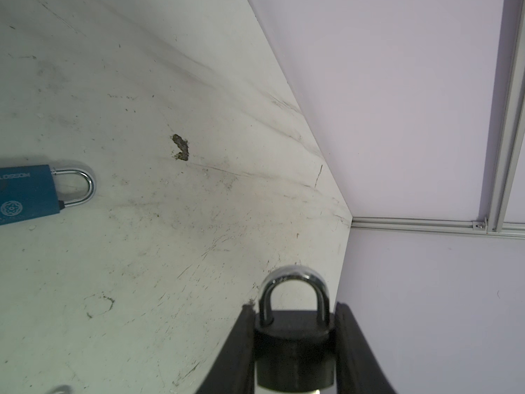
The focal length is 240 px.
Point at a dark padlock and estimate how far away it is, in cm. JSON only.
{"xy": [294, 333], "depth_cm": 8.1}
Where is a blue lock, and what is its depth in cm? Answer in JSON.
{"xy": [19, 189], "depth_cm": 17.1}
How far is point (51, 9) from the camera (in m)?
0.20
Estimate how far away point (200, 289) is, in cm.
31.0
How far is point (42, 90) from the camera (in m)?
0.19
